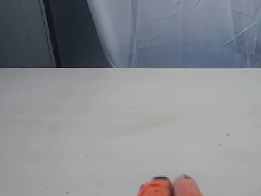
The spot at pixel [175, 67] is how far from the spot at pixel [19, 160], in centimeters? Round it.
41 cm
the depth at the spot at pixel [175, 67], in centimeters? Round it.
76 cm
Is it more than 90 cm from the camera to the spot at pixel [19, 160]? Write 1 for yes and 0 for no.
0
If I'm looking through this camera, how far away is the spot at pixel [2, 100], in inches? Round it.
24 in
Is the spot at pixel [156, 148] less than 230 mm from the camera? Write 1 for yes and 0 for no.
0
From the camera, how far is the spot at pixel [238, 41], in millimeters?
715 mm
